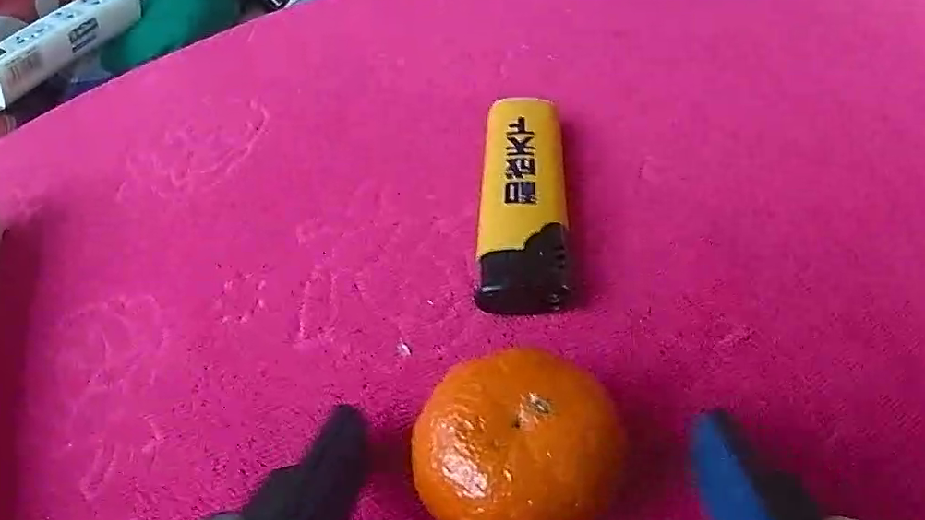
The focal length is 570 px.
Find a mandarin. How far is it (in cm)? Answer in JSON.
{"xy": [519, 449], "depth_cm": 9.5}
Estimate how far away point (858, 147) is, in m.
0.191
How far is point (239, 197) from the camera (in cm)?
17.5
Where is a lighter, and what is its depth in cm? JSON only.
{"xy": [523, 205], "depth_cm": 15.4}
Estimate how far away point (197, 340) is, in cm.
14.1
